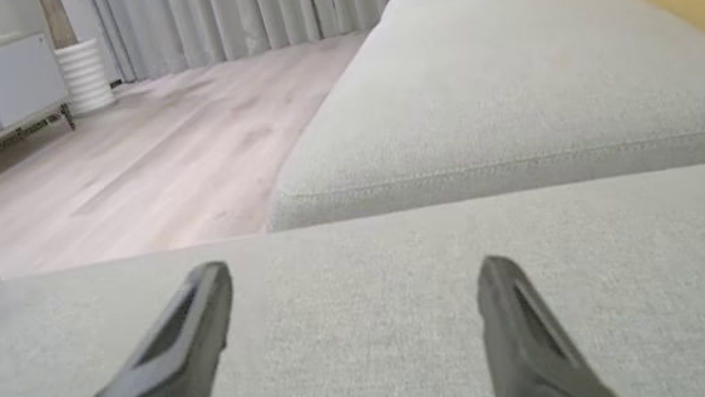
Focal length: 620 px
Q1. Tell me the distance from the viewpoint to the point at <28, 103>. Tell me briefly.
A1. About 9.1 feet.

Q2. Of the point at <284, 83> and the point at <325, 37>, which lies nearer to the camera? Answer in a sentence.
A2. The point at <284, 83> is nearer.

Q3. What's the distance to the point at <318, 372> from the camera position? Tell me briefly.
A3. Maybe 1.0 feet.

Q4. What's the camera's distance to the point at <247, 176>? Tell me briefly.
A4. 5.9 feet, roughly.

Q5. Say the depth of the point at <153, 233>. Answer in a sentence.
A5. The camera is 5.2 feet from the point at <153, 233>.

Q6. What's the distance to the point at <223, 62> from the camera position? Answer in a sentence.
A6. I'd say 12.8 feet.

